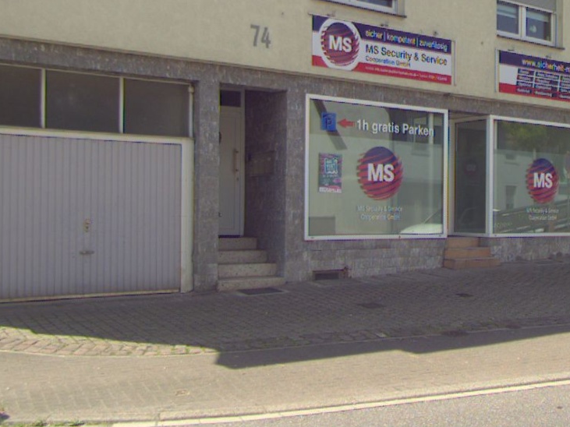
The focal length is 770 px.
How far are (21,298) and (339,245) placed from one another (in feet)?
15.8

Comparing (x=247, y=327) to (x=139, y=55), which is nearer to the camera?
(x=247, y=327)

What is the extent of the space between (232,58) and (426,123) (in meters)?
3.86

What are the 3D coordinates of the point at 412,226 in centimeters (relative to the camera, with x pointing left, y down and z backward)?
(-221, 21, -1312)

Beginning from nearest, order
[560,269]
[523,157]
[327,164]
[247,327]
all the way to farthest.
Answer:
[247,327] → [327,164] → [560,269] → [523,157]

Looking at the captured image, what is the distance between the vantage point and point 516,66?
14155 mm

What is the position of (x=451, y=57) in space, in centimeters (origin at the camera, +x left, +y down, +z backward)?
(-297, -267, -1335)

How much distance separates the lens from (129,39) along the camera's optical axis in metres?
10.4

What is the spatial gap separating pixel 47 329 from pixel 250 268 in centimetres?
409

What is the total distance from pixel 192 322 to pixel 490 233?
7.28 meters

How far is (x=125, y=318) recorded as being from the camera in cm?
890

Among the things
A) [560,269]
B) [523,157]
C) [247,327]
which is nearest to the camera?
[247,327]

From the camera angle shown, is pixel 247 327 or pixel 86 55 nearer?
pixel 247 327

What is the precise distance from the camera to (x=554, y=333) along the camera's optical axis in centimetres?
870

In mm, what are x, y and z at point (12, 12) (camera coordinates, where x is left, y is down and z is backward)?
(3268, -2347, -9639)

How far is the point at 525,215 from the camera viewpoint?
48.0ft

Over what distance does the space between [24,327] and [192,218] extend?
3326 mm

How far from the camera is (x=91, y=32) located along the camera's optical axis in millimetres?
10154

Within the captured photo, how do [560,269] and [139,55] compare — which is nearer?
[139,55]

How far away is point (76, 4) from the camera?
10041mm

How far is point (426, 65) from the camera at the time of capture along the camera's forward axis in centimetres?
1301

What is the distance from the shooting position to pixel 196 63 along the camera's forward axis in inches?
434

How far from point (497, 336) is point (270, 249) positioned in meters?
4.59
